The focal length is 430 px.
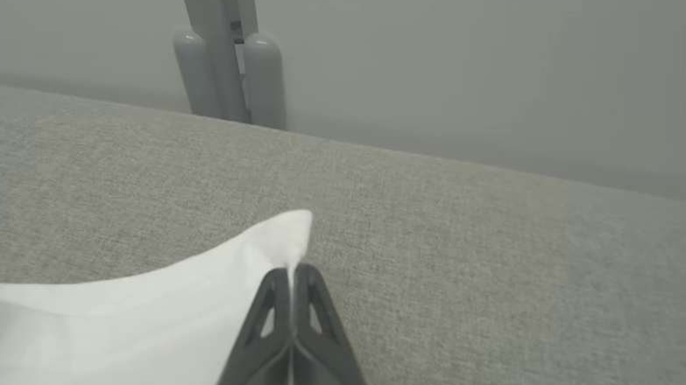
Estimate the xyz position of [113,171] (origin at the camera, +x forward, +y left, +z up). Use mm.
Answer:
(155, 86, 9)

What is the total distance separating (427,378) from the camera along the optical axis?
10.9cm

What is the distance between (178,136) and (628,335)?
164 mm

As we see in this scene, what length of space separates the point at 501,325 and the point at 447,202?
1.79 inches

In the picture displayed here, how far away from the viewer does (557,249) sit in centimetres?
14.1

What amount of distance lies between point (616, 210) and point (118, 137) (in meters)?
0.18

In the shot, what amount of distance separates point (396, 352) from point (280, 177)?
0.242 ft

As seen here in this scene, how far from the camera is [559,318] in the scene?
124 mm

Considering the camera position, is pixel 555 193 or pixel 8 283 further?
pixel 555 193

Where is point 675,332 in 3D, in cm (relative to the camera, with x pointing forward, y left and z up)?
(12.4, -9.1, -3.9)

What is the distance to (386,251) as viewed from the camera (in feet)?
0.44

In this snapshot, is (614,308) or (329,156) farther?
(329,156)

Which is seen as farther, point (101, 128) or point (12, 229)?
point (101, 128)

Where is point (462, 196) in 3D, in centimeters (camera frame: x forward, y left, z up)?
(15.4, -4.0, -0.2)

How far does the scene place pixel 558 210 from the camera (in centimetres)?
15.3

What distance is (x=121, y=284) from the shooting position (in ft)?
0.41

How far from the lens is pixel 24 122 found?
0.18m

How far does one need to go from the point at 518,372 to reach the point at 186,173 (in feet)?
0.41

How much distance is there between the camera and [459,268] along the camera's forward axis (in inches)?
5.23

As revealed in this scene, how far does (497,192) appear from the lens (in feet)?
0.52
